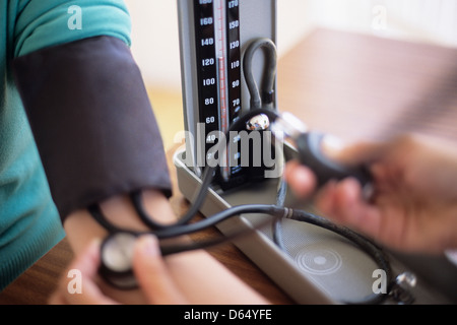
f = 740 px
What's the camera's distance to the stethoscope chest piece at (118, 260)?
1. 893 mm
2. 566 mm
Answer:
2
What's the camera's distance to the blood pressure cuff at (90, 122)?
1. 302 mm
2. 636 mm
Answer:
2
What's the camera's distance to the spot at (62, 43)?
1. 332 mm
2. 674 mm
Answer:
2
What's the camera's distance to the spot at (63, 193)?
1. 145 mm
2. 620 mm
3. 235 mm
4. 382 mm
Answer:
2
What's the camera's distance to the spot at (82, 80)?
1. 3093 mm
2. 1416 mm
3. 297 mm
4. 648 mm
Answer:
4
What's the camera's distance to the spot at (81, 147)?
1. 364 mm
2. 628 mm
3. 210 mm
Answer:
2
